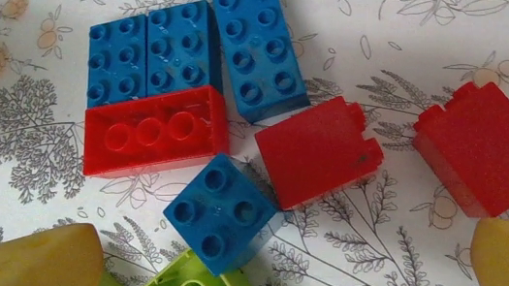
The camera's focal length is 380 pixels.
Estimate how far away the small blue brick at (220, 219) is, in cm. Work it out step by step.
Real size ≈ 3.2 cm
Opposite edges: (192, 248), (256, 184)
Size in pixels = √((256 - 192)² + (248 - 184)²) = 91 px
Distance = focal length × real size / size in pixels = 380 × 3.2 / 91 = 13.4 cm
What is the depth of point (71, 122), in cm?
20.5
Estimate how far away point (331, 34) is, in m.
0.190
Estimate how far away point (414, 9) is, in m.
0.185
